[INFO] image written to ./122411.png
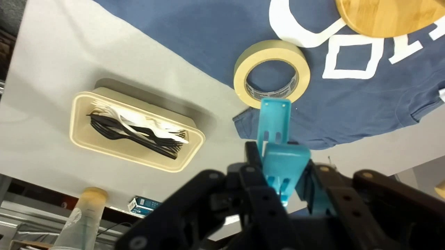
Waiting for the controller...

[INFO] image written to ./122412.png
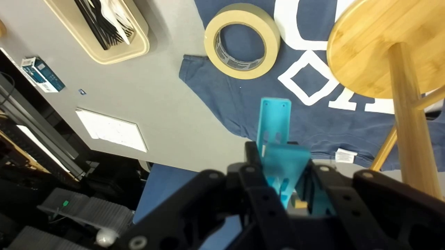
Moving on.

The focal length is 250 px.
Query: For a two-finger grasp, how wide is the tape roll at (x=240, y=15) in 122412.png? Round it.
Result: About 11 cm.
